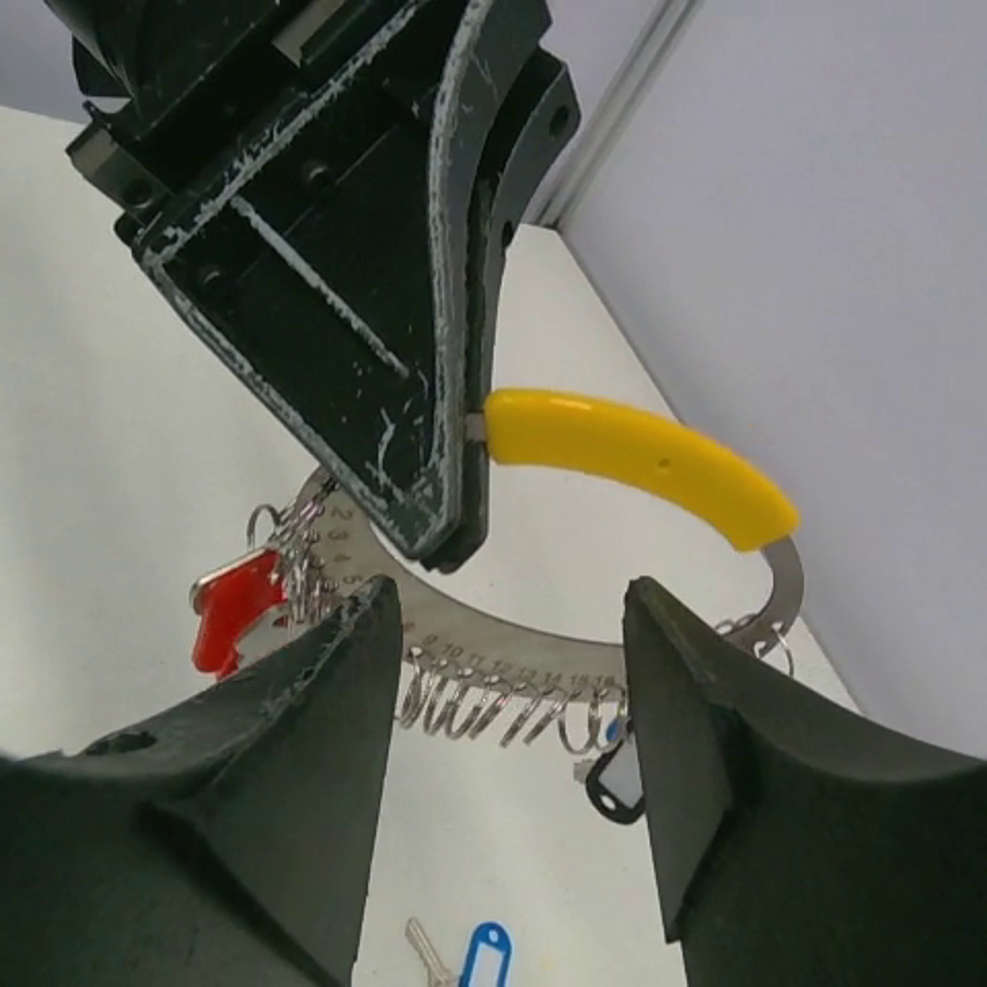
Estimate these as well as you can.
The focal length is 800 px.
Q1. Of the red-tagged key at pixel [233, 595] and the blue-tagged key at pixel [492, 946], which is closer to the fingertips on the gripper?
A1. The red-tagged key

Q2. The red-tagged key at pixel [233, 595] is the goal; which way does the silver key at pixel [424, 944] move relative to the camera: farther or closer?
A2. Closer

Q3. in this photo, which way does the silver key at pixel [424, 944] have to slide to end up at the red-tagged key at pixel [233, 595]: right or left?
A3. Left

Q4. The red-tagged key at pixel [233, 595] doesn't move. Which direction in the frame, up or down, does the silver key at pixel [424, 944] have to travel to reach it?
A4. Up

